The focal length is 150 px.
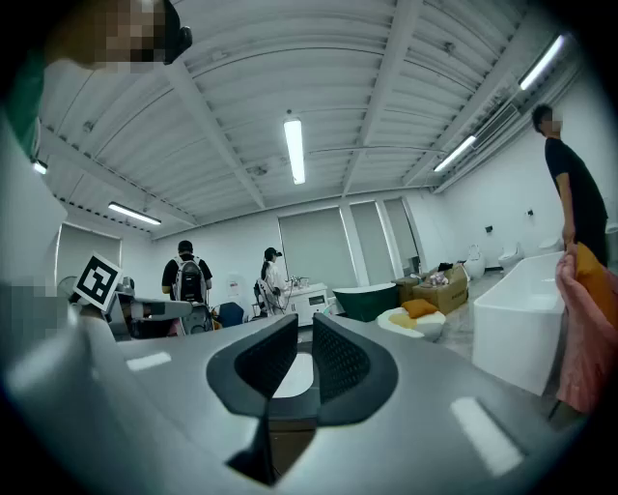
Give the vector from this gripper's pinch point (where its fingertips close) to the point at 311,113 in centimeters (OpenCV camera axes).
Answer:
(9.6, -158.5, 132.5)

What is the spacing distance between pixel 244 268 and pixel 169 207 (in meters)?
2.129

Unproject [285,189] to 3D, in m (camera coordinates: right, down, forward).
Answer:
(-0.396, -1.104, 2.989)

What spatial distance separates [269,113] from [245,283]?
124.57 inches

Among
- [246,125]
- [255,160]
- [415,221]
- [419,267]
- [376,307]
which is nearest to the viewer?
[246,125]

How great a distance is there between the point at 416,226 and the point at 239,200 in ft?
14.149

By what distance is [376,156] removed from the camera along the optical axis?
2344 mm

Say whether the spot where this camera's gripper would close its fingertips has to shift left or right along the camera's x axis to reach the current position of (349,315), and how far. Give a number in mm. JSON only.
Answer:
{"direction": "right", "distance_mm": 854}

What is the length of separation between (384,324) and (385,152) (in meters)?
2.814

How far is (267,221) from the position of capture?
3449 millimetres

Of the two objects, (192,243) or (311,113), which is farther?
(192,243)

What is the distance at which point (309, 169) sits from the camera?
2522mm

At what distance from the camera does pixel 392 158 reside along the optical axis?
7.927 ft

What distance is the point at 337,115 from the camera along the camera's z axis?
58.90 inches

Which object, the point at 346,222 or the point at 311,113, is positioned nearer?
the point at 311,113

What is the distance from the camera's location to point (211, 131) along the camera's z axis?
3.895 ft

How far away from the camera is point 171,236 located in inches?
134.07

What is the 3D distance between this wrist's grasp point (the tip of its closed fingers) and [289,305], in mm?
2636

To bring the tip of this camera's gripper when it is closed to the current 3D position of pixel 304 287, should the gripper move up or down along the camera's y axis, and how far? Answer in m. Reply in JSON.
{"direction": "down", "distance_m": 0.875}

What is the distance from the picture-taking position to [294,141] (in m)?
1.481

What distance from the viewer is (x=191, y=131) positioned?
1.229 meters

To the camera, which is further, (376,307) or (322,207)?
(322,207)

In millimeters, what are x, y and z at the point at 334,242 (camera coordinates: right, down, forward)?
(707, 22, 3352)

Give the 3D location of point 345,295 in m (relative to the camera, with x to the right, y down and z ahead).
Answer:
(0.726, 0.957, 2.446)

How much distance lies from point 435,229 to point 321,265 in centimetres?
323.3

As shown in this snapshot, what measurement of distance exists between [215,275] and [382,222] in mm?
4270

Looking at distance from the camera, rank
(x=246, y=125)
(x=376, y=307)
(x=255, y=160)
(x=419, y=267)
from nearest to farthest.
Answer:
(x=246, y=125)
(x=255, y=160)
(x=376, y=307)
(x=419, y=267)
